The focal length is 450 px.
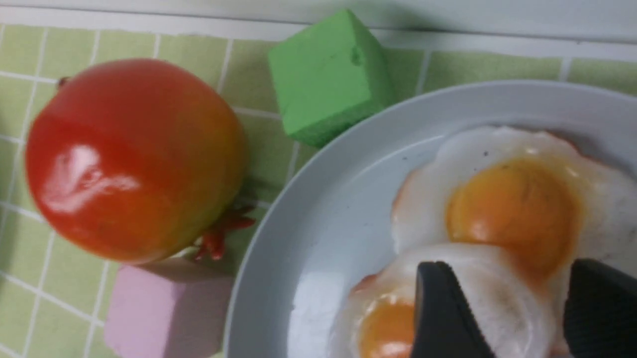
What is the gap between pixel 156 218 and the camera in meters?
0.16

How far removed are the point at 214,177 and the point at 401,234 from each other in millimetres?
73

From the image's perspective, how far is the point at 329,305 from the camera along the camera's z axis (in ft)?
0.61

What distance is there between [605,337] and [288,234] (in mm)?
122

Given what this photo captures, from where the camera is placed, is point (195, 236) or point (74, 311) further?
point (74, 311)

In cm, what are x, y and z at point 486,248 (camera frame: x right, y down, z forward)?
(5.1, 2.0, 14.6)

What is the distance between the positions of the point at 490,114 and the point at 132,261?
0.14 meters

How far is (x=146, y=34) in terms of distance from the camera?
0.826 ft

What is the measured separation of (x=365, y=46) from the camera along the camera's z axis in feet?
0.55

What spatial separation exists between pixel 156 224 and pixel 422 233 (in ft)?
0.31

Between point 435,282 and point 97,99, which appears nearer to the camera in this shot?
point 435,282

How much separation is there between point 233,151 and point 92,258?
13.3 cm

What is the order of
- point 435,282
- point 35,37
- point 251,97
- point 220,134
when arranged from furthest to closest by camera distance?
1. point 35,37
2. point 251,97
3. point 220,134
4. point 435,282

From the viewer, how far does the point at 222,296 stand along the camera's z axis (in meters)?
0.20

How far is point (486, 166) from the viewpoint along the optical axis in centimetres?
15.8

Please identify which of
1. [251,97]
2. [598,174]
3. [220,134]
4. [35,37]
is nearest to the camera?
[598,174]

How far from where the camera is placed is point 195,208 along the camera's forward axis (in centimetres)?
16.6

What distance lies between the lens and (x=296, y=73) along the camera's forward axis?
167 millimetres

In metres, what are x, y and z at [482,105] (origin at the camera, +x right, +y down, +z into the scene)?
(0.054, -0.028, 0.158)

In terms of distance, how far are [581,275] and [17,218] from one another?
0.31 metres

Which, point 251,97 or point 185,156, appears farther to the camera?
point 251,97

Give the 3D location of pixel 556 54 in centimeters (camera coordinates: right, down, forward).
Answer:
(8.1, -4.7, 16.2)

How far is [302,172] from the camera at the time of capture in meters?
0.18
